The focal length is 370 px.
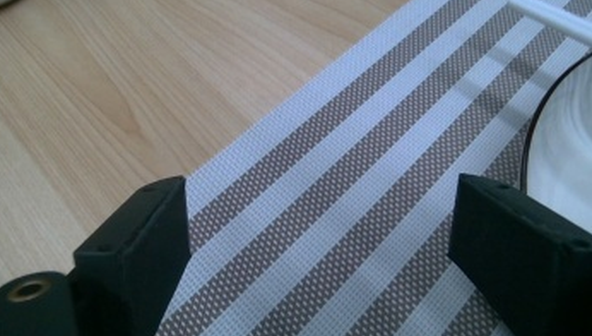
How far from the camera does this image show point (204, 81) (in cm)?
17.6

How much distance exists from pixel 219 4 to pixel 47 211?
133 millimetres

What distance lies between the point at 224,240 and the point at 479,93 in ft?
0.436

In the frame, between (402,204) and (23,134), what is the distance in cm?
16.7

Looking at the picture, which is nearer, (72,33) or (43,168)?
(43,168)

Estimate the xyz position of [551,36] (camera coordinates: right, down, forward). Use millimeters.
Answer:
(131, -67, 192)

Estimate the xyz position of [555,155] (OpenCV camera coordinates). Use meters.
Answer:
(0.101, -0.005, 0.147)

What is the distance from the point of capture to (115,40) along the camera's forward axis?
18.8 centimetres

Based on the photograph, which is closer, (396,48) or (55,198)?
(55,198)

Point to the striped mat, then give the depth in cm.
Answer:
(370, 223), 14.4 cm

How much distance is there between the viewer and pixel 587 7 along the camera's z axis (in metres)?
0.203

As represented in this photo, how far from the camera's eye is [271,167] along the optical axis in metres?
0.155

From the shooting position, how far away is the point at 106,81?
17.6 cm

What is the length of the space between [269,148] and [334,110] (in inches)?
1.37

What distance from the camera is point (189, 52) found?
0.185 meters

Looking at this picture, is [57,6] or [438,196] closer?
[438,196]

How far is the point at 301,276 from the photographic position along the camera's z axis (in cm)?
13.4

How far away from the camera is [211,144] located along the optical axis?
0.160m
